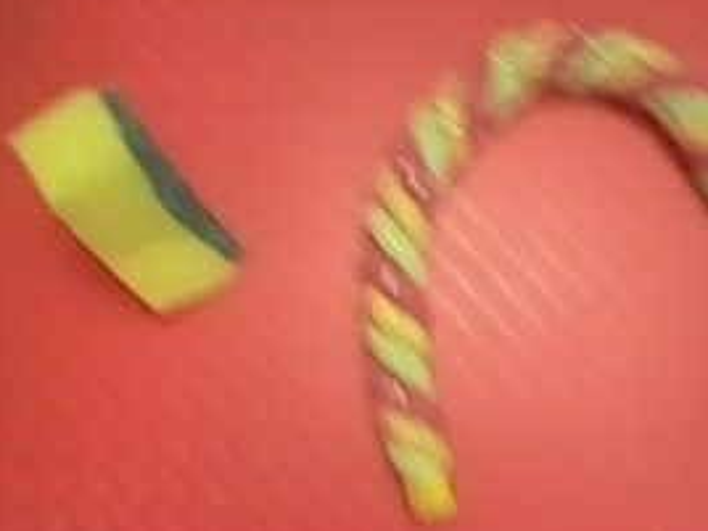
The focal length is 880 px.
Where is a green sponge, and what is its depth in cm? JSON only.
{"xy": [130, 199], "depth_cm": 21.4}
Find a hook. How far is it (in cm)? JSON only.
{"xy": [400, 236], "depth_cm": 25.1}
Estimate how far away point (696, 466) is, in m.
0.25
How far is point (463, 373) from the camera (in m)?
0.25
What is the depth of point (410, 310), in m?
0.25
